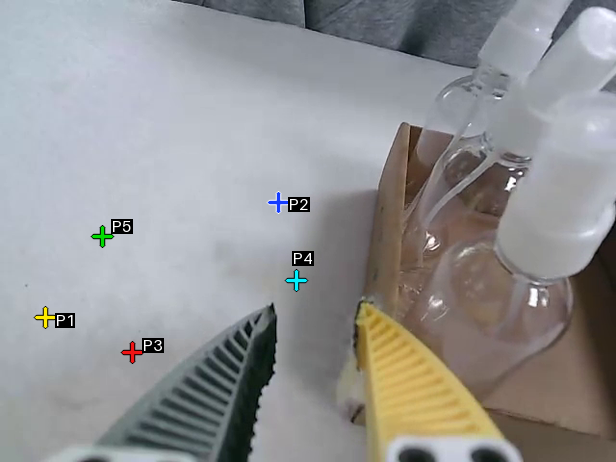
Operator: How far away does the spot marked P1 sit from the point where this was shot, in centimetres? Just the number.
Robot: 18.2
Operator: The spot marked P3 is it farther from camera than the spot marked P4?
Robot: No.
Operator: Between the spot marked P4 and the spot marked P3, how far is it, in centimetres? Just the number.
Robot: 7.8
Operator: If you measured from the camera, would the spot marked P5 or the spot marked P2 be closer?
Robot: spot marked P5
